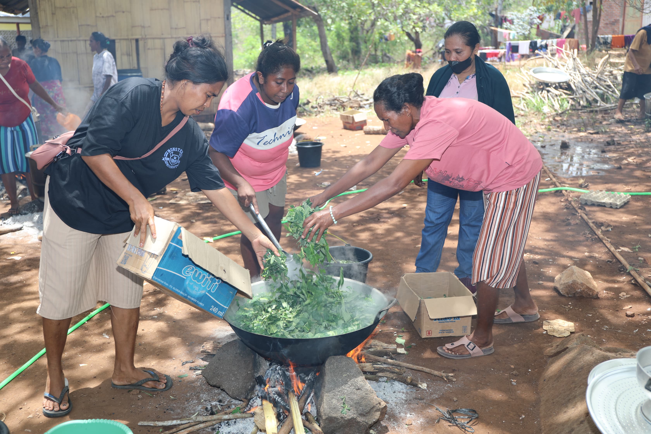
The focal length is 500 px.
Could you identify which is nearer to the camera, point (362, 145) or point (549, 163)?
point (549, 163)

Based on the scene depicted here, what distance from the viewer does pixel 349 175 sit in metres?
3.50

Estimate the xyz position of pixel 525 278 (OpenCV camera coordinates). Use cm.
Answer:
(155, 47, 386)

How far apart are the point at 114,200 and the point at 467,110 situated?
2061 mm

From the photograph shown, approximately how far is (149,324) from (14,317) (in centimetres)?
114

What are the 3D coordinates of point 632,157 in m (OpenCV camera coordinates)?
(4.97, -0.96, 8.07)

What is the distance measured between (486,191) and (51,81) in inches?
328

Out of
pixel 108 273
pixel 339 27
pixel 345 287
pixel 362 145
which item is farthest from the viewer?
pixel 339 27

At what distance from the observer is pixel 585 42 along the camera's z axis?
66.2 feet

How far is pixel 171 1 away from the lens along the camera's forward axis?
10.7 meters

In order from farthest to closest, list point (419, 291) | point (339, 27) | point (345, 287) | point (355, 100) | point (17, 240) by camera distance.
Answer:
point (339, 27), point (355, 100), point (17, 240), point (419, 291), point (345, 287)

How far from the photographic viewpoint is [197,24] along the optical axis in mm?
10906

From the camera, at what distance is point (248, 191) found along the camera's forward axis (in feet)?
11.2

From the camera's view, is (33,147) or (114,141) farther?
(33,147)

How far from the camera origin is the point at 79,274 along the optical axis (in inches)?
107

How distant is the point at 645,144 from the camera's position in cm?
877

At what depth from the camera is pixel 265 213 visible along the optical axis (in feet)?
12.9

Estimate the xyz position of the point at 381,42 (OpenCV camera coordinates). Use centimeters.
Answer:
(279, -880, 2509)

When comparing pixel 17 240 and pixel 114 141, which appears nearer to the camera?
pixel 114 141

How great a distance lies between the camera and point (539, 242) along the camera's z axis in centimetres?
531

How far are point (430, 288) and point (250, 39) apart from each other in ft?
123

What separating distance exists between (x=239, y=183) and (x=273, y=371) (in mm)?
1262

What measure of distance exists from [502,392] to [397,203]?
3.95 metres
